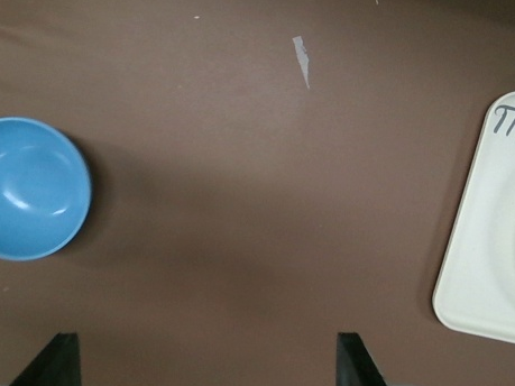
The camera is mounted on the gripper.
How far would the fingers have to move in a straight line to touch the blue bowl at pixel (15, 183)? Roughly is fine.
It's 14 inches.
